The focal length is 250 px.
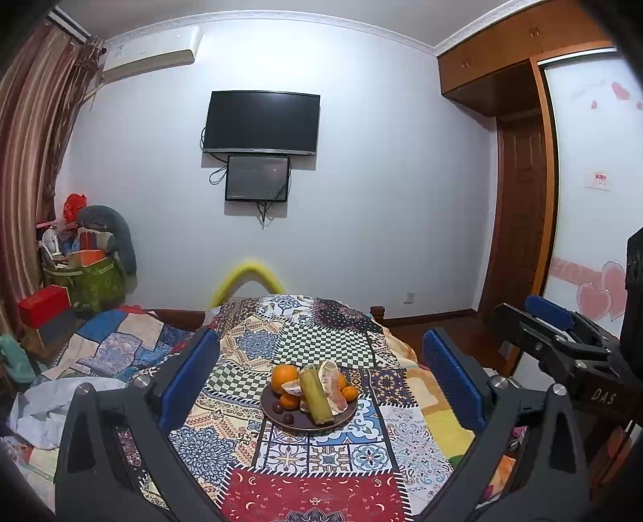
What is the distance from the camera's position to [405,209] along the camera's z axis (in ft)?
5.79

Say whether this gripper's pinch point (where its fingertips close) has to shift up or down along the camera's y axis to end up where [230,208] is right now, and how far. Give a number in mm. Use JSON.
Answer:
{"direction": "up", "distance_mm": 365}

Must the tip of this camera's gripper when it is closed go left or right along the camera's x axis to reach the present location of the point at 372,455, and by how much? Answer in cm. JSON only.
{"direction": "right", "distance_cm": 8.3}

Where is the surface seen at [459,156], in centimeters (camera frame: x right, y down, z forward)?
(118.5, -88.8, 176.5)

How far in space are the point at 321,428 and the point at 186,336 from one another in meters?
0.83

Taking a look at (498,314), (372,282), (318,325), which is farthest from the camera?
(372,282)

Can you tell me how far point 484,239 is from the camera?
2.02 metres

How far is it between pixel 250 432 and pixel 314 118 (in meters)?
1.62

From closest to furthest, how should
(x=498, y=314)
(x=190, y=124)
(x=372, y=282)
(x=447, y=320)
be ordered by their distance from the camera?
(x=498, y=314) < (x=190, y=124) < (x=372, y=282) < (x=447, y=320)

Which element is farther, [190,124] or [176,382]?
[190,124]

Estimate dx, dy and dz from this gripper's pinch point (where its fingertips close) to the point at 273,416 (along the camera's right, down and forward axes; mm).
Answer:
(-89, 255, 254)

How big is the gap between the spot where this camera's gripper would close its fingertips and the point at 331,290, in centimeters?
167.0

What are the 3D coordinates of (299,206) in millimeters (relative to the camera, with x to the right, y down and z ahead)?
(-145, -343, 1597)

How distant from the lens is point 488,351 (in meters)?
1.56

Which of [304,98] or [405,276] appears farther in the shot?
[405,276]

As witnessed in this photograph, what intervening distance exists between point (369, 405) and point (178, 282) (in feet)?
5.08

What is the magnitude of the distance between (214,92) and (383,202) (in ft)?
4.62

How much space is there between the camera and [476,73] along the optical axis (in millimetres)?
1135

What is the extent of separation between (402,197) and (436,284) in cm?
83.8

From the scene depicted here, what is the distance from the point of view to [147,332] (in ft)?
2.73

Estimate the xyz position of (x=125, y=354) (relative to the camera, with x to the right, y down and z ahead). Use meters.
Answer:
(-0.747, 0.362, 0.664)

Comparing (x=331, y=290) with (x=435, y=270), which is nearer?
(x=331, y=290)

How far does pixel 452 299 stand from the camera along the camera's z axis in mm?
2105

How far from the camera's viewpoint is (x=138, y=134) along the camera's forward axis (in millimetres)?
1209

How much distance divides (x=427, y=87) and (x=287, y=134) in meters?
1.29

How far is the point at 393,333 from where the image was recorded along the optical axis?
1.88 m

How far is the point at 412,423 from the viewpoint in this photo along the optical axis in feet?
1.27
